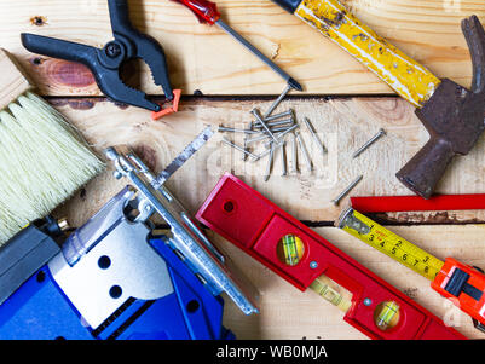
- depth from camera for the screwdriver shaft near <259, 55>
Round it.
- Approximately 62 cm.
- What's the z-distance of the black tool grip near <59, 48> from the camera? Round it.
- Approximately 59 cm.
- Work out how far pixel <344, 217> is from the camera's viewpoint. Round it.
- Approximately 61 cm.
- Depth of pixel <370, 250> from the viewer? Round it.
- Approximately 63 cm.
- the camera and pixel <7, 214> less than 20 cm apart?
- Nope.
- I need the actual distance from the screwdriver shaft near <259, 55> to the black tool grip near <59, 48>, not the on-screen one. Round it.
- Approximately 15 cm.
